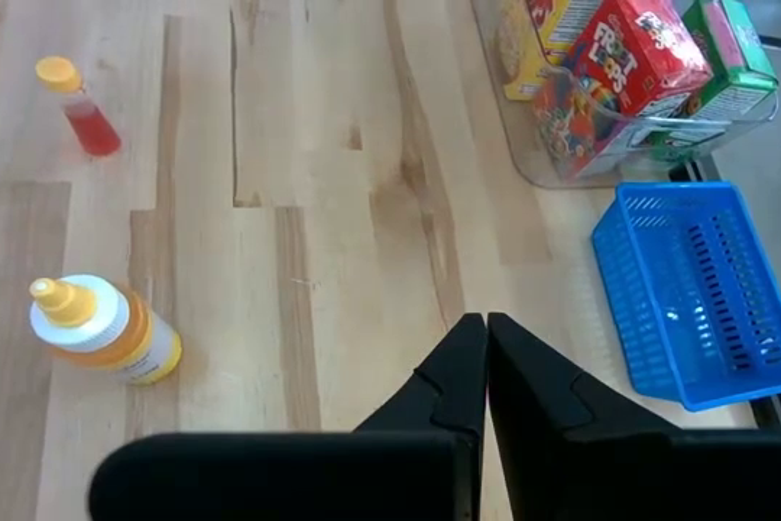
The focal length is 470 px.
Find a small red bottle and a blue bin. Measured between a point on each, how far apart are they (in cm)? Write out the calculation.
Small red bottle: pixel (58, 74), depth ≈ 23.3 cm
Blue bin: pixel (715, 355), depth ≈ 36.3 cm
Gap in the image plane ≈ 43.4 cm
Depth gap = 36.3 − 23.3 = 13.0 cm
Total distance = √(gap in the image plane² + depth gap²) = √(43.4² + 13.0²) = 45.3 cm
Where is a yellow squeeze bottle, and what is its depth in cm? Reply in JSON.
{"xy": [103, 332], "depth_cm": 17.7}
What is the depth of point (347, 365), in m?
0.286
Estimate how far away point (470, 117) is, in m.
0.383
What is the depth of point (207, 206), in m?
0.296
